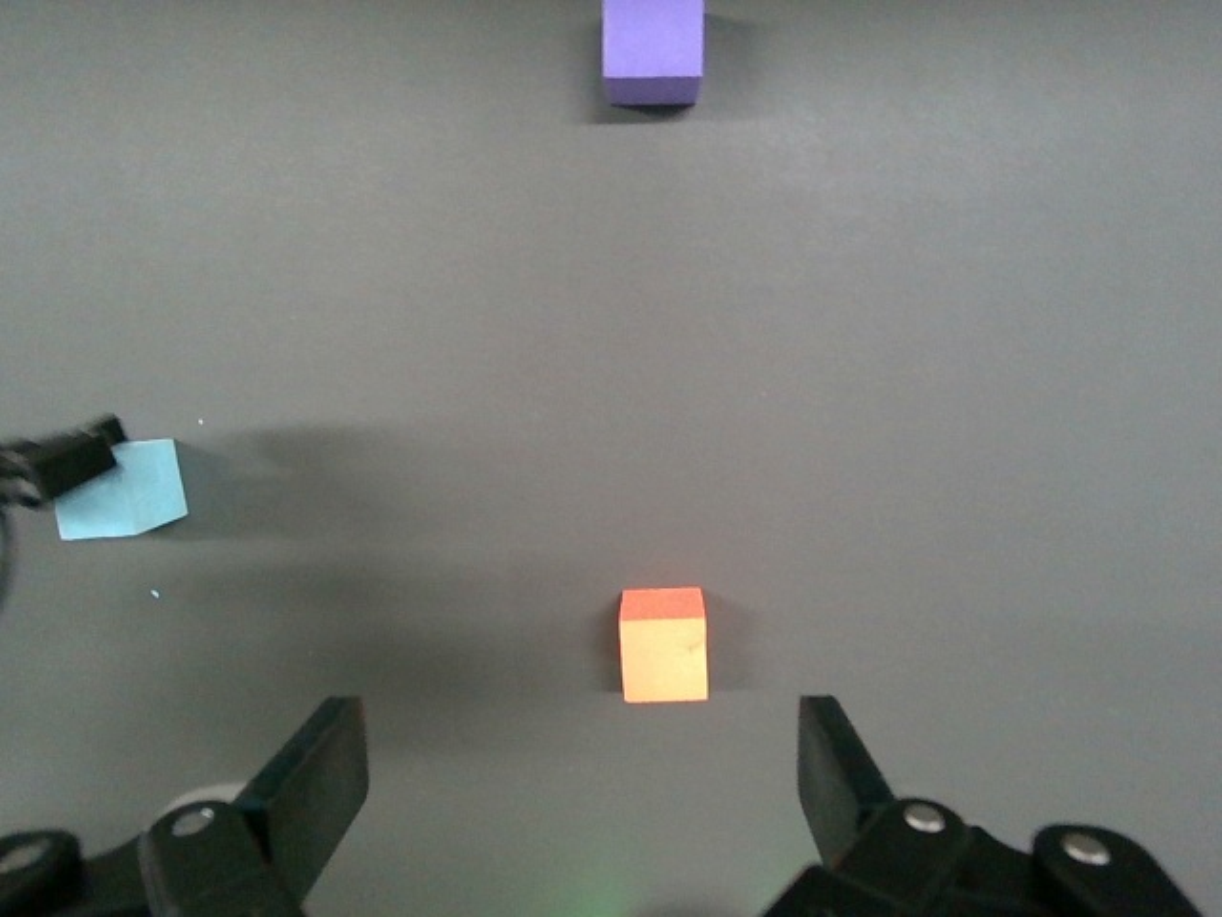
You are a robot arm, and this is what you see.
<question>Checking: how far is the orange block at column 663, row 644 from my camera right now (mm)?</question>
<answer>528 mm</answer>
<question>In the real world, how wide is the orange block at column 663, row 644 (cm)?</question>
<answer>6.3 cm</answer>
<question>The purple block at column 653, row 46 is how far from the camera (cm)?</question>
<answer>45.5 cm</answer>
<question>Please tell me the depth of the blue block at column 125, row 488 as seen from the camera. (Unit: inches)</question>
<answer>20.6 in</answer>
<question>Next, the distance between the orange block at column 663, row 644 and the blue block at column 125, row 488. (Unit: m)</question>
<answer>0.401 m</answer>
